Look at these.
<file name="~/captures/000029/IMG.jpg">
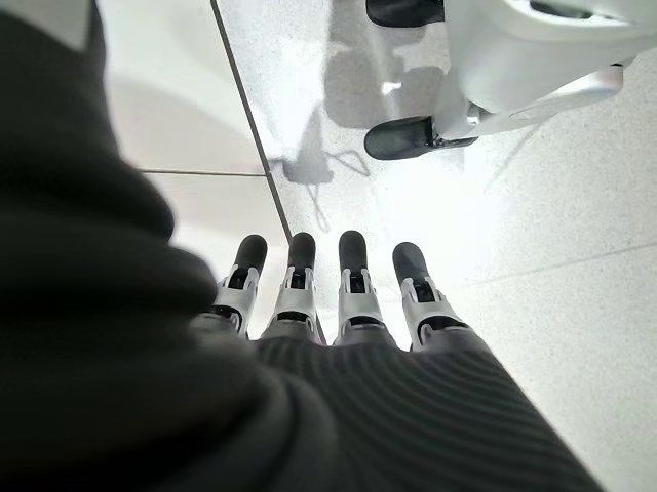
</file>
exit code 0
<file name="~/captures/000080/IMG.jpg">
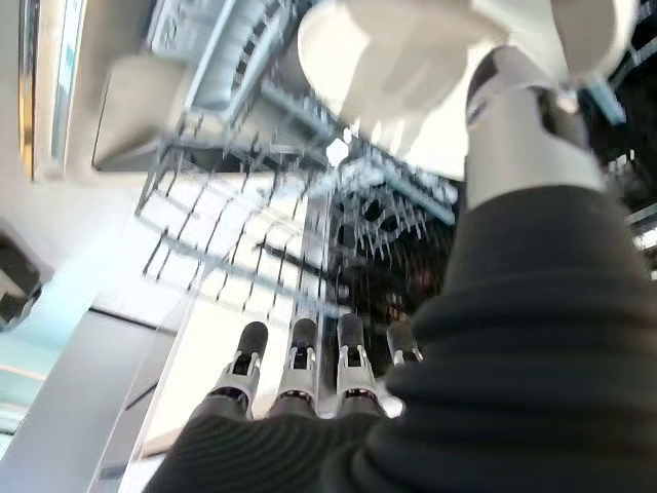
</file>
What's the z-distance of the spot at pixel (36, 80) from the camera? 30.1 centimetres
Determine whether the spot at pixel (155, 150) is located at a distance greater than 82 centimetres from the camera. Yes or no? no
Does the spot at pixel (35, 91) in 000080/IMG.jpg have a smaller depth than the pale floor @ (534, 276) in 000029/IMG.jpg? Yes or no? yes
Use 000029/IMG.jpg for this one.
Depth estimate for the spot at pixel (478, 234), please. 51.1 centimetres
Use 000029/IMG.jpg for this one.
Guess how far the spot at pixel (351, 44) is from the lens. 51.0 centimetres
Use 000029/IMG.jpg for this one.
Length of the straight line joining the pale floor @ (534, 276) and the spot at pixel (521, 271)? 2.1 centimetres
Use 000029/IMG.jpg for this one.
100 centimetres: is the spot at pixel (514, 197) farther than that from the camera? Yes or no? no
